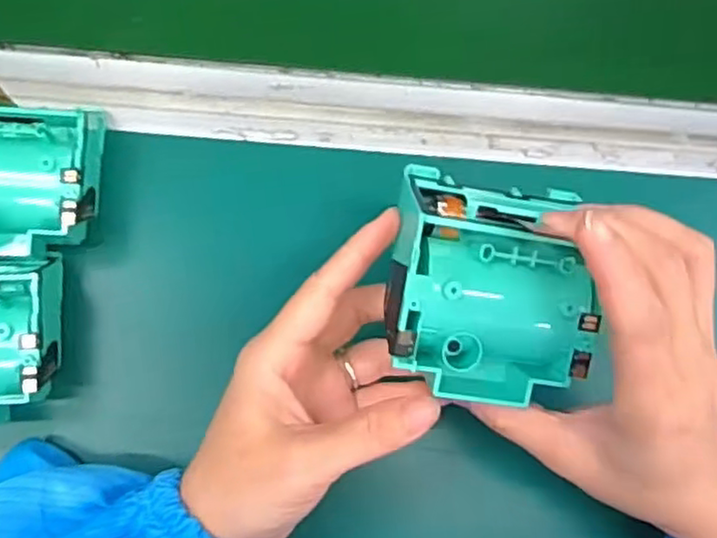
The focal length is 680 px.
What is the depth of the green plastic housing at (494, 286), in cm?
25.2
